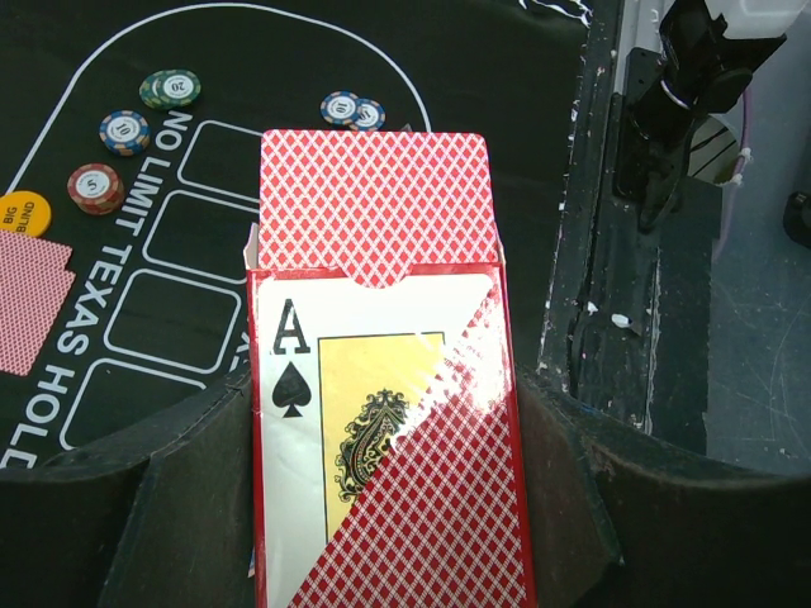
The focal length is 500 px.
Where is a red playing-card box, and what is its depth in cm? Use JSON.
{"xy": [375, 260], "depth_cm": 12.7}
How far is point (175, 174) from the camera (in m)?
0.443
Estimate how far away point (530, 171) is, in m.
0.492
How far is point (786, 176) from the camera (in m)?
0.531
